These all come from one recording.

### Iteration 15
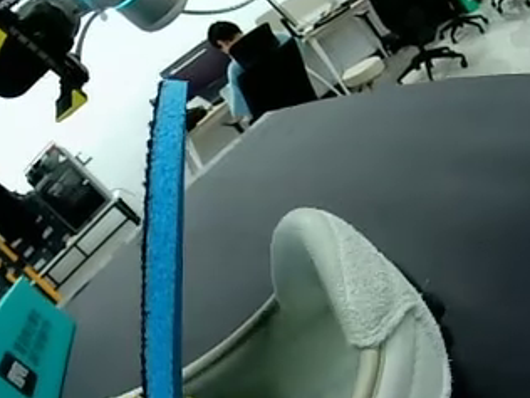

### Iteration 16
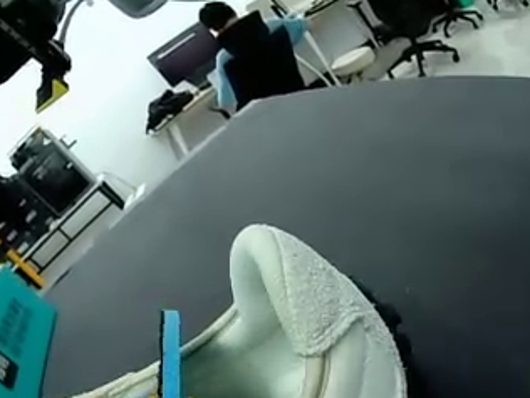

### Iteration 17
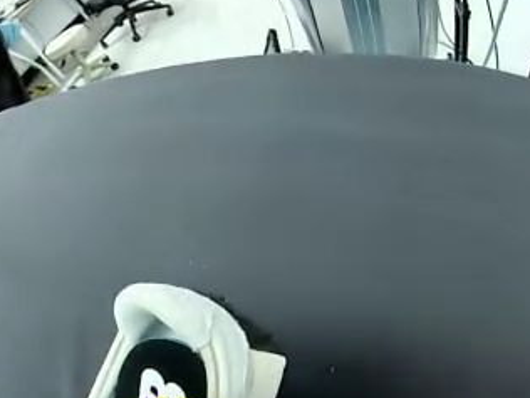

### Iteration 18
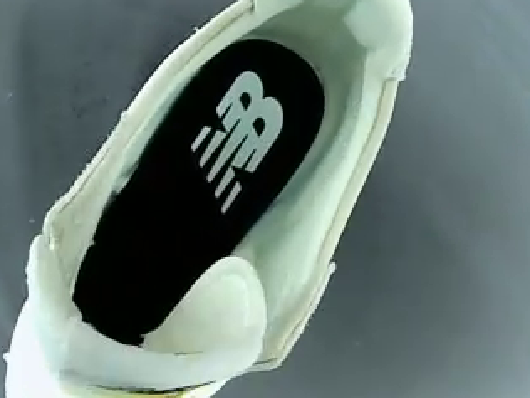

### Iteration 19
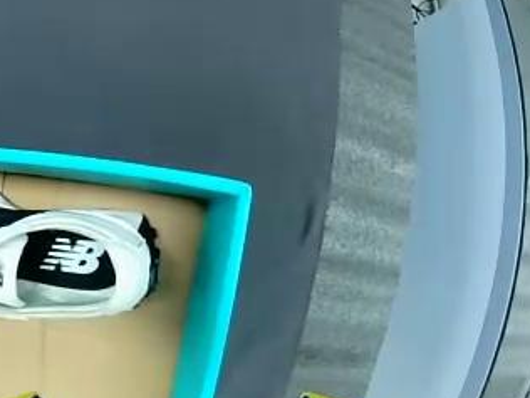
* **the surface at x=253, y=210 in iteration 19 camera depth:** 36 cm
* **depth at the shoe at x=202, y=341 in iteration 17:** 15 cm
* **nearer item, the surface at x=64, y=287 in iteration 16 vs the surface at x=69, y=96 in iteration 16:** The surface at x=64, y=287 in iteration 16
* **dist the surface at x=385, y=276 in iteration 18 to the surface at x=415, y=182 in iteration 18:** 6 cm
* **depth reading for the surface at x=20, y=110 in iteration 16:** 241 cm
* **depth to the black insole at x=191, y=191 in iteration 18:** 15 cm
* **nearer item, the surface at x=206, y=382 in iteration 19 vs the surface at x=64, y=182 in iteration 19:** The surface at x=206, y=382 in iteration 19
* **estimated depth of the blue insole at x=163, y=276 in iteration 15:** 7 cm
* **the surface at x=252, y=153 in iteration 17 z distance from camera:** 35 cm
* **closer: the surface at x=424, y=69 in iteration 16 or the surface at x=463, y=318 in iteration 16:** The surface at x=463, y=318 in iteration 16
